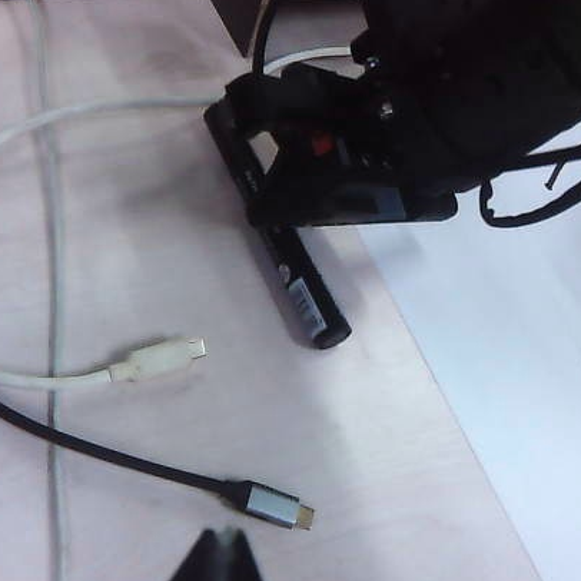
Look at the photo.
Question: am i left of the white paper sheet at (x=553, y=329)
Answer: yes

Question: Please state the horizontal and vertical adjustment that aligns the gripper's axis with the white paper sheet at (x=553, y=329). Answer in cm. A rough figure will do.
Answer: 14 centimetres to the right, then 10 centimetres down

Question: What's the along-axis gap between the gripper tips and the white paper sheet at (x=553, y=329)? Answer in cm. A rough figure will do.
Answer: about 22 centimetres

